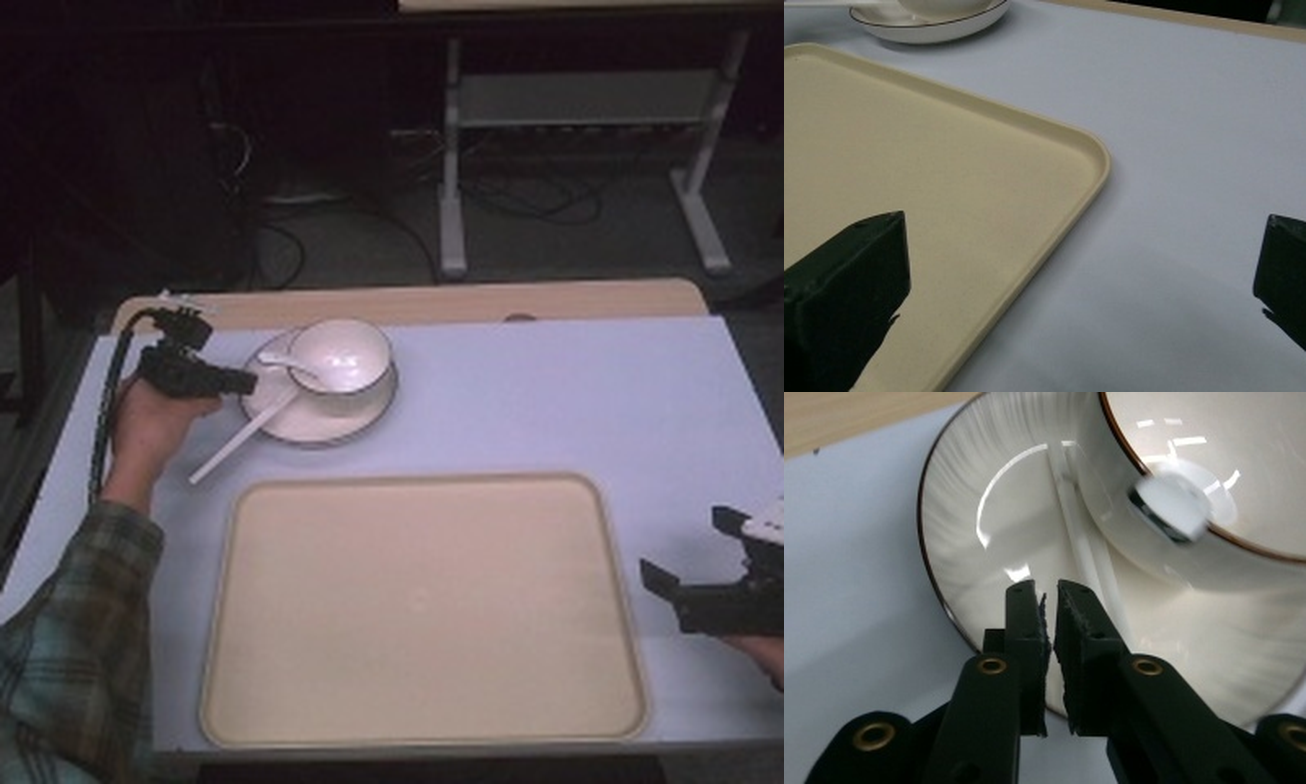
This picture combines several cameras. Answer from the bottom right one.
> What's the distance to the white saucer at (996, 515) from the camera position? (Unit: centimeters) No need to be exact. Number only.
16
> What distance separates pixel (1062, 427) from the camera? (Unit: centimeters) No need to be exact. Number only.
19
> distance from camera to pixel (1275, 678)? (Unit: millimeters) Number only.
146
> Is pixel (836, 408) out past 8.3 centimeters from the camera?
Yes
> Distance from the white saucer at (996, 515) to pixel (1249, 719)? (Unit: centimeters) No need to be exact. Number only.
13
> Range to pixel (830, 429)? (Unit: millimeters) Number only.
193
